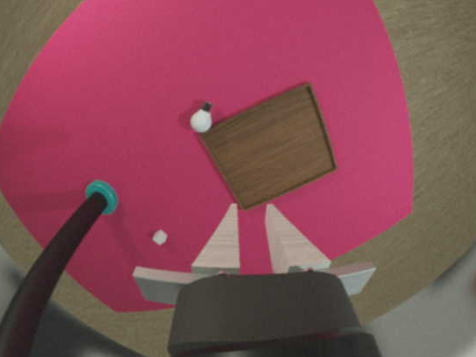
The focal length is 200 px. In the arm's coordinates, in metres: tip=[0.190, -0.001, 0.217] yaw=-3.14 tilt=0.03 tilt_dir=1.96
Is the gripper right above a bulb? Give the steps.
Bulb: at (202, 117)
Where the gripper would land: (238, 127)
Gap right in the image ≈ -0.063 m
Gap up in the image ≈ 0.023 m
Image right, in the arm's axes = (cos(yaw), sin(yaw)) = (cos(-3.14), sin(-3.14)) = (-1.000, -0.002)
Image up, in the arm's axes = (-sin(yaw), cos(yaw)) = (0.002, -1.000)
Move = gap right × image right + gap up × image up = -0.063 × (-1.000, -0.002) + 0.023 × (0.002, -1.000) = (0.063, -0.023) m
Target = tip + move = (0.190, -0.001) + (0.063, -0.023) = (0.253, -0.024) m
Distance to move = √(0.063² + (-0.023)²) = 0.067 m
Lined up (within 0.02 m)? 0.067 ≥ 0.02, so no
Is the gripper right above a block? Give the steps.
Block: at (159, 237)
Where the gripper would land: (238, 127)
Gap right in the image ≈ -0.184 m
Gap up in the image ≈ -0.263 m
Image right, in the arm's axes = (cos(yaw), sin(yaw)) = (cos(-3.14), sin(-3.14)) = (-1.000, -0.002)
Image up, in the arm's axes = (-sin(yaw), cos(yaw)) = (0.002, -1.000)
Move = gap right × image right + gap up × image up = -0.184 × (-1.000, -0.002) + (-0.263) × (0.002, -1.000) = (0.183, 0.263) m
Target = tip + move = (0.190, -0.001) + (0.183, 0.263) = (0.373, 0.262) m
Distance to move = √(0.183² + 0.263²) = 0.320 m
Lined up (within 0.02 m)? 0.320 ≥ 0.02, so no
